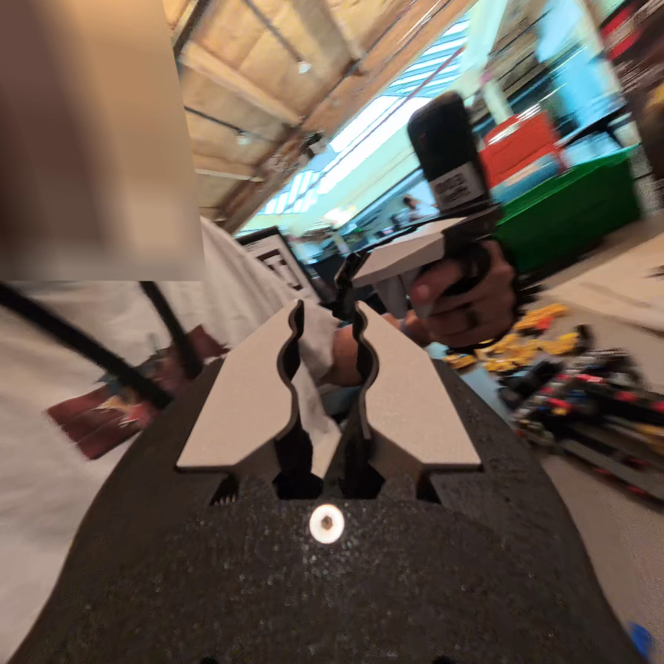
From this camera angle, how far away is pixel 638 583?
0.401 feet

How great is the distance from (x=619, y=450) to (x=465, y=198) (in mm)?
206

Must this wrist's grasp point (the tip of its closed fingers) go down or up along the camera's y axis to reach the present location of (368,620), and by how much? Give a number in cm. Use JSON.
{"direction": "down", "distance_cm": 5.6}

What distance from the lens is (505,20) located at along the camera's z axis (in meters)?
4.51

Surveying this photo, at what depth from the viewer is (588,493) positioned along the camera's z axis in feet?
0.53

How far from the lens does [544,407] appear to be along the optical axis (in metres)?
0.20

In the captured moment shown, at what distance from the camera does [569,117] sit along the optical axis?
428.7 centimetres

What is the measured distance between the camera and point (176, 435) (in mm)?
69

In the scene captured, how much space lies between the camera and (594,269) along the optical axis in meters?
0.37

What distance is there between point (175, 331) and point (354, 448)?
0.727ft

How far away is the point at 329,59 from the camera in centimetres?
388.2

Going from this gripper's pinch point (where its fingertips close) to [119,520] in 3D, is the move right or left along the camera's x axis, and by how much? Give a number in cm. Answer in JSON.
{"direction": "left", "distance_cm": 4.0}

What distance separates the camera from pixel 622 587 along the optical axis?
0.12 metres

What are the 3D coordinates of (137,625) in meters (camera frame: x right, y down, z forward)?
(-0.027, 0.041, 0.039)

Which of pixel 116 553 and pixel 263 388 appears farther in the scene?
pixel 263 388

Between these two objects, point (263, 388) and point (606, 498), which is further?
point (606, 498)

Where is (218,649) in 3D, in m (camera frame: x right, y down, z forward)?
(-0.015, 0.042, 0.037)

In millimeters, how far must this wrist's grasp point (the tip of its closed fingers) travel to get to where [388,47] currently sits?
5568

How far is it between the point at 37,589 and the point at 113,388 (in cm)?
12.8

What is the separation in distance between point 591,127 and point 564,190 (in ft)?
4.11

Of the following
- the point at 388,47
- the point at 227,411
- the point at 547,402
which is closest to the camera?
the point at 227,411

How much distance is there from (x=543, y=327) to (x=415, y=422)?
0.33m

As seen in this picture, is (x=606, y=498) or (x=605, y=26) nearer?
(x=606, y=498)

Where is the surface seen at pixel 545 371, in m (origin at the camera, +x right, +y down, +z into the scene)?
(0.180, 0.033, 0.234)

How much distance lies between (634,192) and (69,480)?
2.411ft

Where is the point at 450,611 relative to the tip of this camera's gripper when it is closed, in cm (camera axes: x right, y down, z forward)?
(1.8, 5.5, -11.2)

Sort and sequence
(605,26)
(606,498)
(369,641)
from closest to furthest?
(369,641), (606,498), (605,26)
